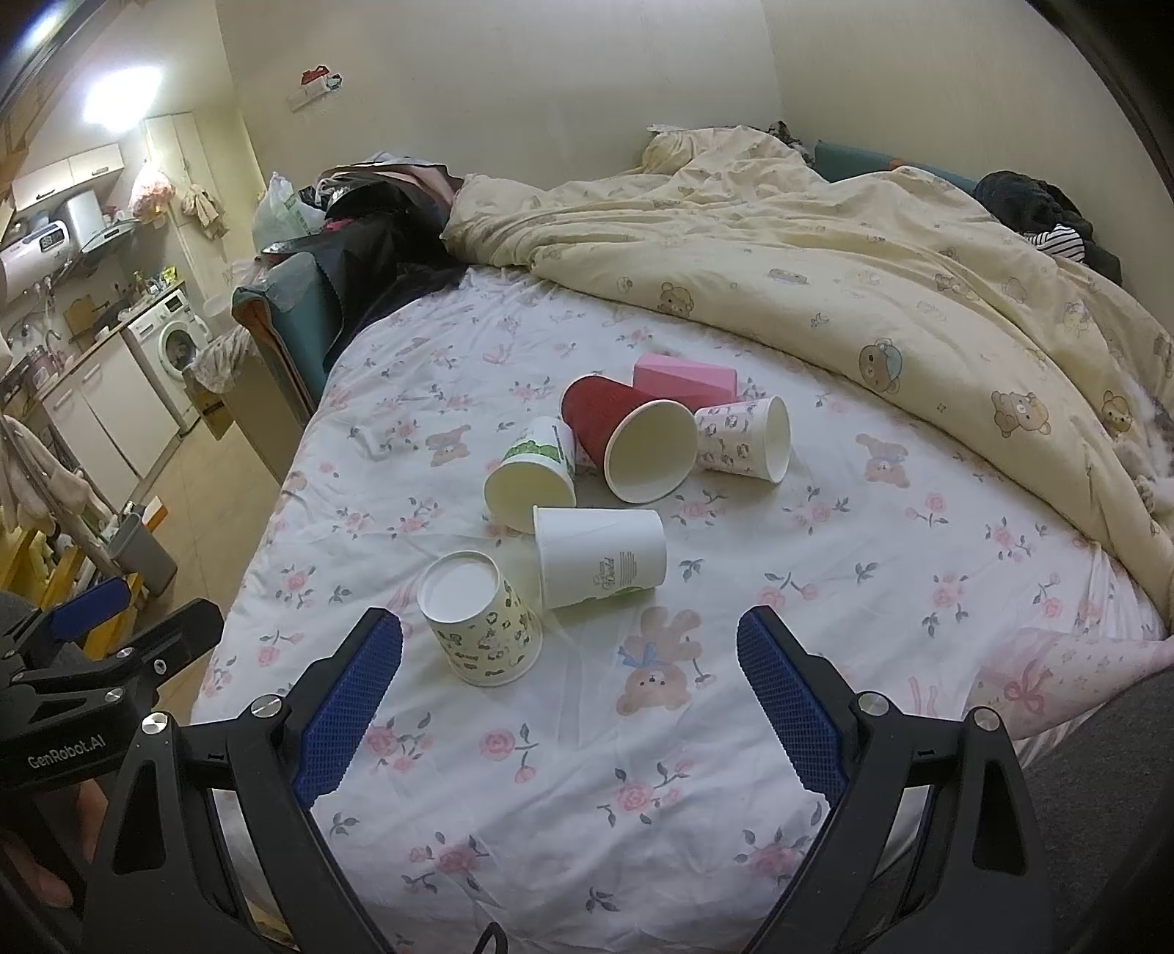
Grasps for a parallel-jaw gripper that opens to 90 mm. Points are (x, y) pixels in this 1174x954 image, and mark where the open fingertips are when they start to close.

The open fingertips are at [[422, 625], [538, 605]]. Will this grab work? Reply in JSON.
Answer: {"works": true}

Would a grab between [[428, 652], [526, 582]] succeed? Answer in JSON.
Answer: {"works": true}

